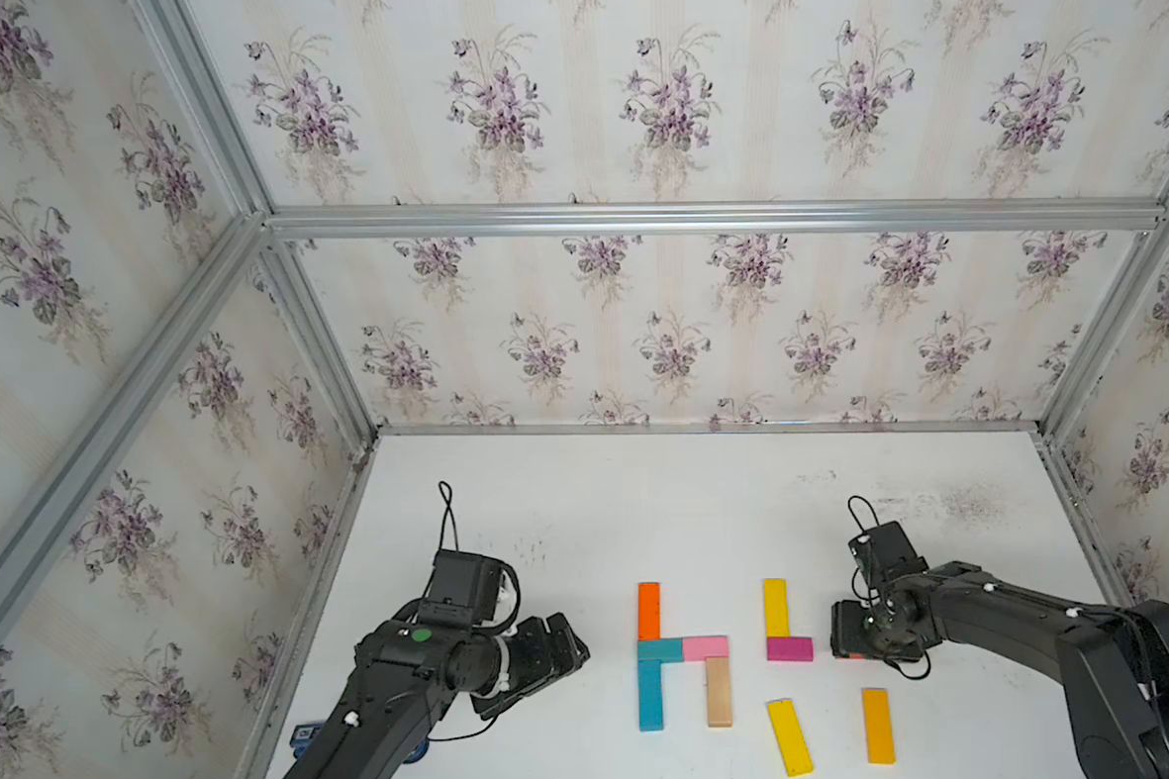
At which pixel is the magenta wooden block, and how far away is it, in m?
(777, 648), 0.966 m
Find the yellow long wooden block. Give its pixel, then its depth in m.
(796, 760), 0.875 m
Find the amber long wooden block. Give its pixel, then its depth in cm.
(881, 735), 89.1 cm
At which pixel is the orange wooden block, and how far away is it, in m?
(649, 593), 1.013 m
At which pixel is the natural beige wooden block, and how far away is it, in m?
(719, 672), 0.939 m
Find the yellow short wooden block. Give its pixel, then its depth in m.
(777, 597), 1.011 m
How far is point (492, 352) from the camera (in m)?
1.15
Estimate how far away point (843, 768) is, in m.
0.87
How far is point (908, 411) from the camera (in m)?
1.26
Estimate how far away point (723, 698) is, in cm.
91.9
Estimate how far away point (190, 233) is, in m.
0.85
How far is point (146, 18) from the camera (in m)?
0.76
